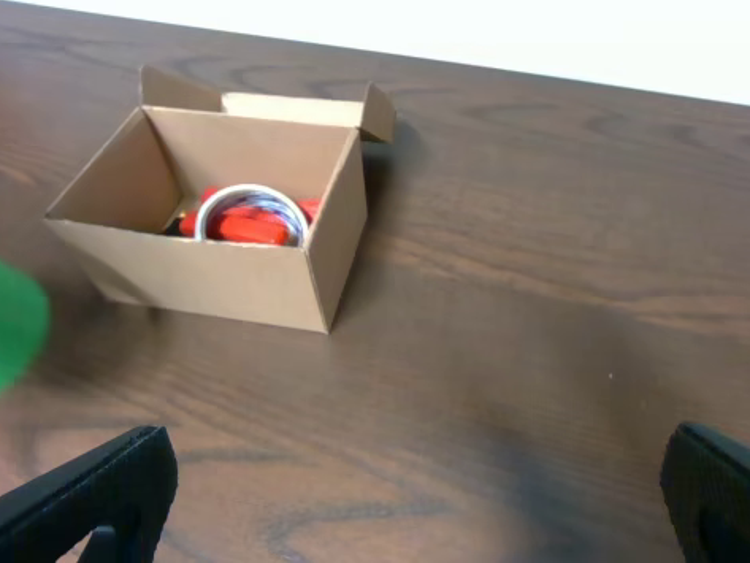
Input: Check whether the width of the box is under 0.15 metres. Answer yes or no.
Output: no
